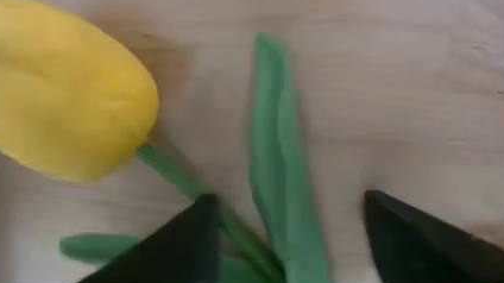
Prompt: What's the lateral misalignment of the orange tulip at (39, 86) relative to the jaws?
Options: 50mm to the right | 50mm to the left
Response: 50mm to the left

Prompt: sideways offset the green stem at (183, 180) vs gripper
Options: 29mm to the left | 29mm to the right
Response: 29mm to the left

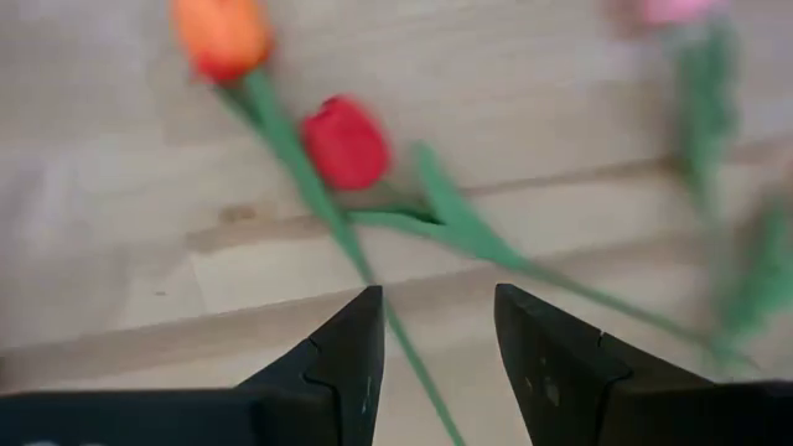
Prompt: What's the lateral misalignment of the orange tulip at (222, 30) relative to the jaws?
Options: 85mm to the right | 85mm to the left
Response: 85mm to the left

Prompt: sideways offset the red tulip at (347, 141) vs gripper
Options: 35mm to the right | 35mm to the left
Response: 35mm to the left

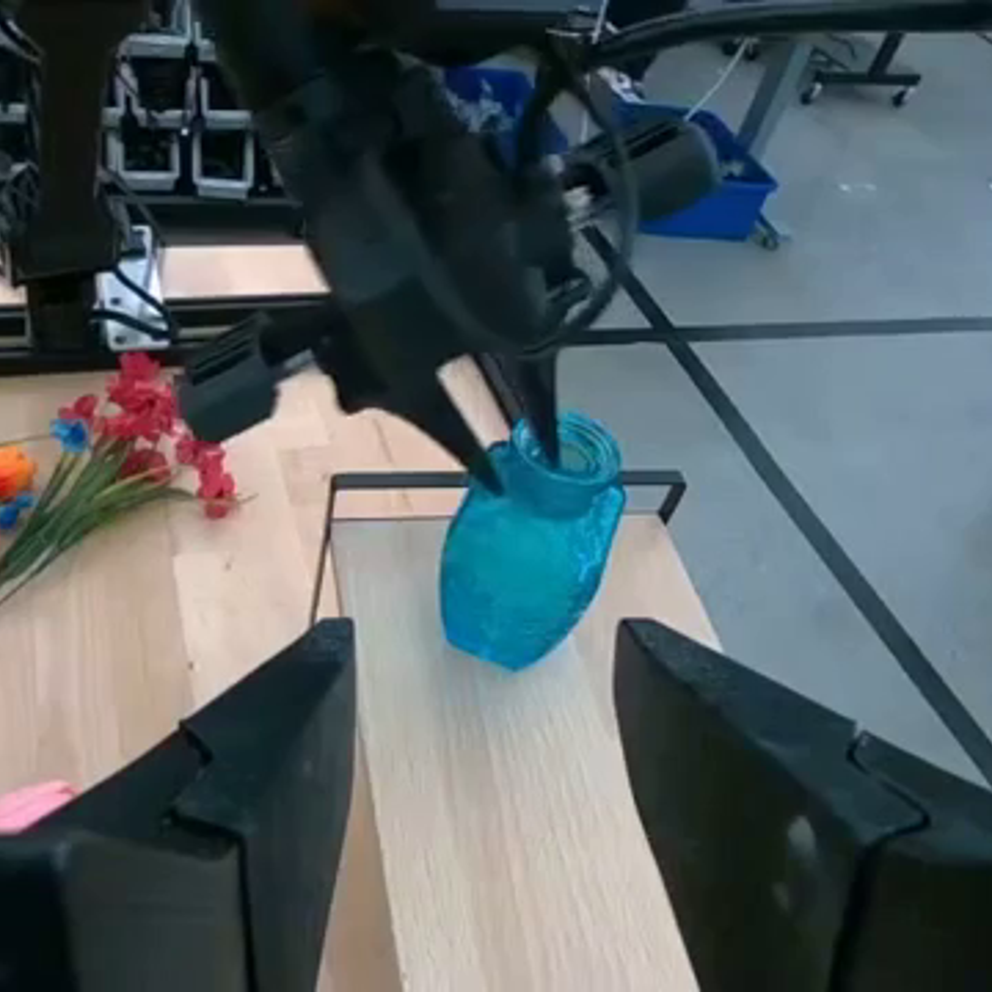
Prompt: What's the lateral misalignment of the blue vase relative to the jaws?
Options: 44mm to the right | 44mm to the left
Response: 44mm to the right

